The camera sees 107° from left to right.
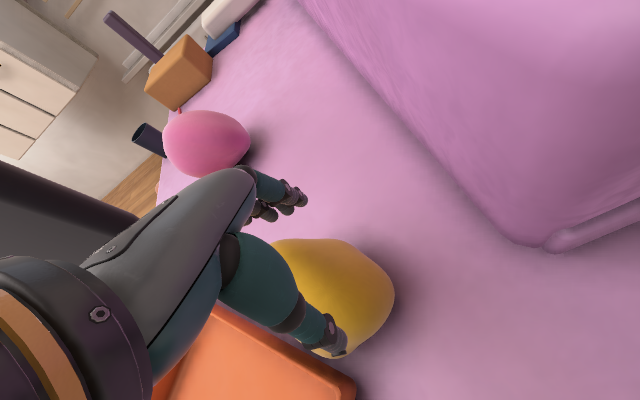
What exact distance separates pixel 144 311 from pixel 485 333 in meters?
0.28

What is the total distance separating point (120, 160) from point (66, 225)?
333.5cm

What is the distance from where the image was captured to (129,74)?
227.4 centimetres

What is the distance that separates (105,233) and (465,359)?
817 mm

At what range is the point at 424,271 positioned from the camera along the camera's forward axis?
0.905 feet

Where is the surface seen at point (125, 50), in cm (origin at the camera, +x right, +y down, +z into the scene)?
(-189.7, -145.8, 232.0)

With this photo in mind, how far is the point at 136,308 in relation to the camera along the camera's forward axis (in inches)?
2.41

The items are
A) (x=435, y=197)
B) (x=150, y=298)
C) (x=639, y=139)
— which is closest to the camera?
(x=150, y=298)

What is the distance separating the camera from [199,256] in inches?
3.11

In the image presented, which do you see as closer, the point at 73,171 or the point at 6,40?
the point at 6,40

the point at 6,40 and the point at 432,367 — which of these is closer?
the point at 432,367

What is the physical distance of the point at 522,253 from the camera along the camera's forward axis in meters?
0.24

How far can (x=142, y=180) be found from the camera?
3.01 metres

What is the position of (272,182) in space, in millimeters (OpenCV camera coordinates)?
(-32, -12, 160)

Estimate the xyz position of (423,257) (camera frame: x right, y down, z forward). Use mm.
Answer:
(123, 68, 282)

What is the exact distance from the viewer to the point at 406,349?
25.5 cm

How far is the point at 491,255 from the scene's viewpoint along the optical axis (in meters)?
0.25

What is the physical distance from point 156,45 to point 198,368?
277.4 centimetres

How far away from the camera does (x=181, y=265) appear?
7.3 cm

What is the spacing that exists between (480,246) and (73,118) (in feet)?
12.68

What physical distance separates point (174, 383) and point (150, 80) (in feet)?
3.14

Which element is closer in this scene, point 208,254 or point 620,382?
point 208,254

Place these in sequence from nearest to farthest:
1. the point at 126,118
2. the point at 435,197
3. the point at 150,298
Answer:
the point at 150,298, the point at 435,197, the point at 126,118
